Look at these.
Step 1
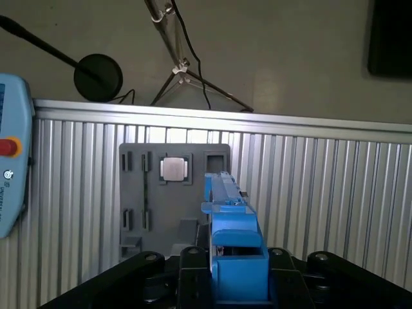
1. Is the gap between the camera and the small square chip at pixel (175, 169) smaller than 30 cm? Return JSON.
{"estimate": false}
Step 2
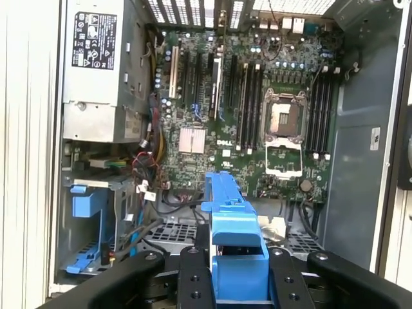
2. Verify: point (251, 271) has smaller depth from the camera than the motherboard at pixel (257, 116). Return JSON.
{"estimate": true}
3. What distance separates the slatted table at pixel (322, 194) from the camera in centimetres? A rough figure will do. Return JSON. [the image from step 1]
{"estimate_cm": 48}
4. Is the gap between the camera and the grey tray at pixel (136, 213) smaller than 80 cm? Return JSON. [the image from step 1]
{"estimate": true}
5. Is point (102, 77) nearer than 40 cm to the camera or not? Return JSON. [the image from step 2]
{"estimate": true}
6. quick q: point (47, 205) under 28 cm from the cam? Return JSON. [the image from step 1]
{"estimate": false}
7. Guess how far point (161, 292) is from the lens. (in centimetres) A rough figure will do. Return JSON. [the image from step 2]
{"estimate_cm": 10}
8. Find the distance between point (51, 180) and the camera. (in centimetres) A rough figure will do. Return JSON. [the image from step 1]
{"estimate_cm": 48}
